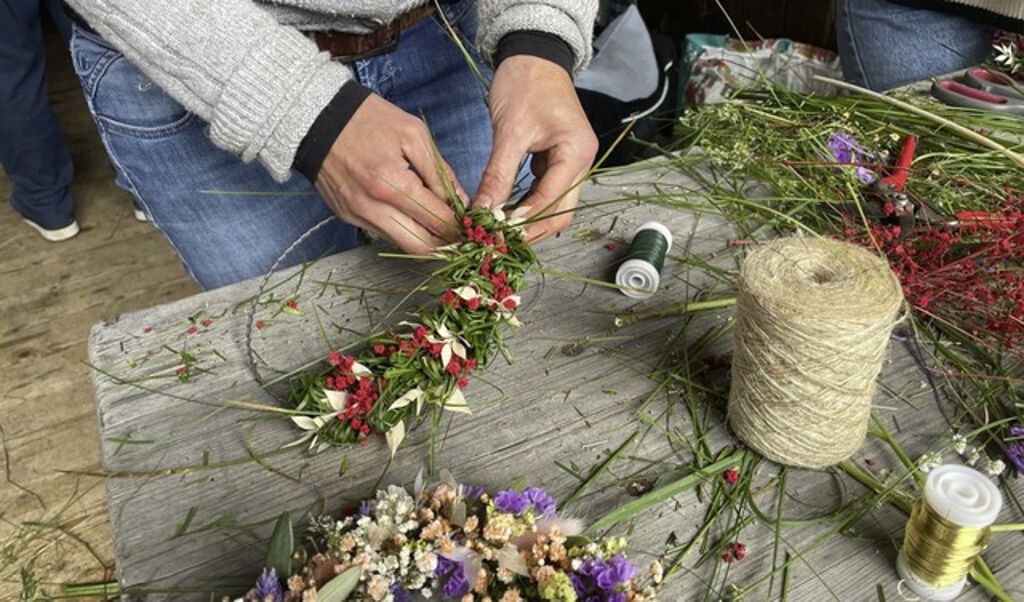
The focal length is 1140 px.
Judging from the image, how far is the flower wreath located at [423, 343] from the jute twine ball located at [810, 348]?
25.5 cm
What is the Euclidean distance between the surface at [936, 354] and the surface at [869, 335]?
17.7 cm
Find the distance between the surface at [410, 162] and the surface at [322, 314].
13.5 cm
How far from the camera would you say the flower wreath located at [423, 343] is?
77.1 cm
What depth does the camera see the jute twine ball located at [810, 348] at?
67.9 cm
